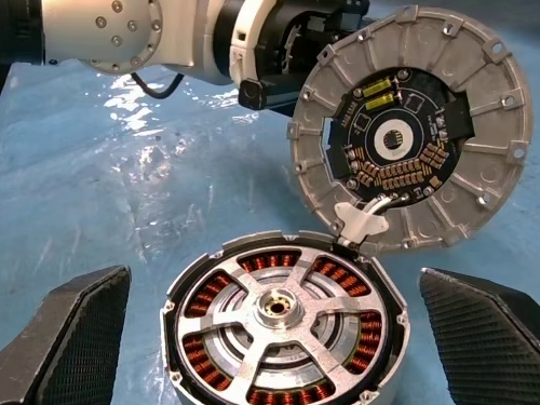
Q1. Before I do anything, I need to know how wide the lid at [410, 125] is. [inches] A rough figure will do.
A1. 3 inches

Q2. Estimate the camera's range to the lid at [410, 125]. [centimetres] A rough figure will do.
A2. 15 centimetres

